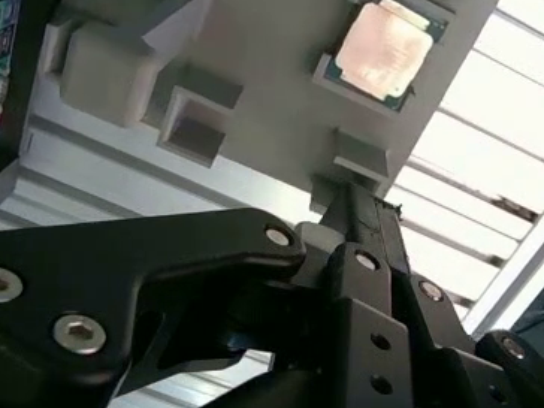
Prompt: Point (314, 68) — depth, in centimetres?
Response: 34.6 cm.

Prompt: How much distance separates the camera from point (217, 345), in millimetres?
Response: 108 mm.

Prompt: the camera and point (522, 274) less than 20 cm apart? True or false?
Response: False.

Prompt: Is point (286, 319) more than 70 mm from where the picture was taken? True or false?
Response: True.

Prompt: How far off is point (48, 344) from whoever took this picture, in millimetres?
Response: 69 mm.

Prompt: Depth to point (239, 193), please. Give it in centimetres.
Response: 39.8 cm.

